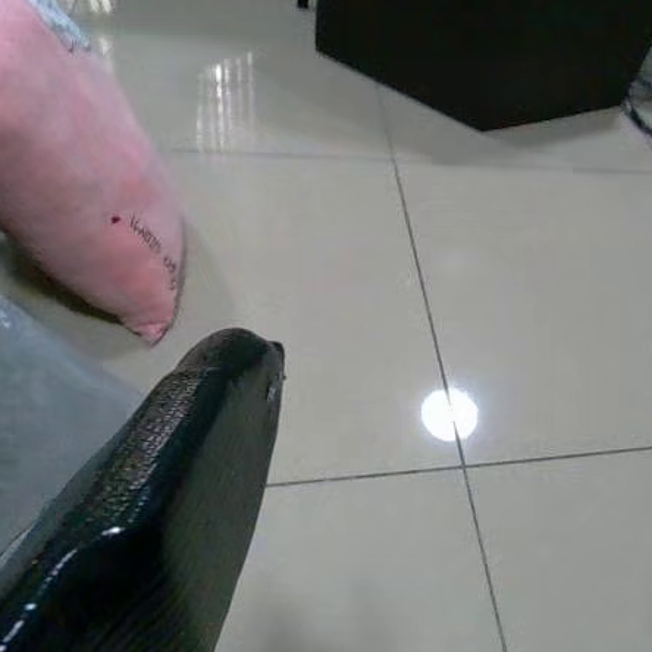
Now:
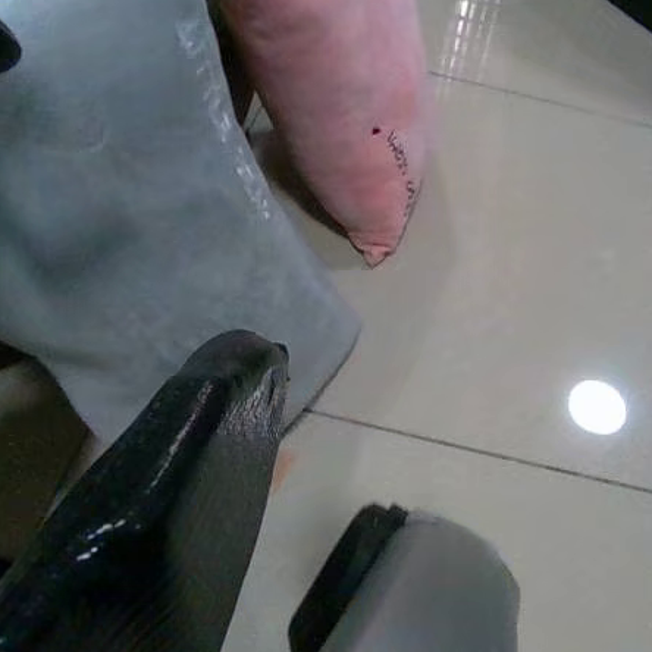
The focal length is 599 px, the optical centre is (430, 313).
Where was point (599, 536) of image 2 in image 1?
[417, 521]
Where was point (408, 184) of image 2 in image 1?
[165, 260]
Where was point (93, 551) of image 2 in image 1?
on the gripper
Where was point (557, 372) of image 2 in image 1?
[351, 392]
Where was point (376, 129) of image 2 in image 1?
[115, 219]
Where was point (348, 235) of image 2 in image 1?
[122, 322]
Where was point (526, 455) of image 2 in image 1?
[339, 473]
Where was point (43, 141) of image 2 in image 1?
out of view
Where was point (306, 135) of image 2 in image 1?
[42, 239]
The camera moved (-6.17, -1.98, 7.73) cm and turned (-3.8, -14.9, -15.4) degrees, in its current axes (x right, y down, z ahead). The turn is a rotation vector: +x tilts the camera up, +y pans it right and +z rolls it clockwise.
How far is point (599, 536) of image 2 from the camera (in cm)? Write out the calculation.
In image 1: (417, 521)
Lens distortion: small
With the camera's turn undone = (417, 521) rotated by (3.8, 14.9, 15.4) degrees = (522, 491)
Parallax in x = 522 - 599 = -77 px
Pixels from centre = 522 - 430 = 92 px
Depth = (focal length * move right - pixels from centre * move ahead) / parallax = (599 * (-6.17) - 92 * 7.73) / (-77) = (-3695.83 - 711.16) / (-77) = -4406.99 / (-77) = 57.2 cm
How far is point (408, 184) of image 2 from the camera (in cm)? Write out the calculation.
In image 1: (165, 260)
Lens distortion: small
With the camera's turn undone = (165, 260) rotated by (3.8, 14.9, 15.4) degrees = (359, 181)
Parallax in x = 359 - 408 = -49 px
Pixels from centre = 359 - 430 = -71 px
Depth = (focal length * move right - pixels from centre * move ahead) / parallax = (599 * (-6.17) - (-71) * 7.73) / (-49) = (-3695.83 - (-548.83)) / (-49) = -3147 / (-49) = 64.2 cm
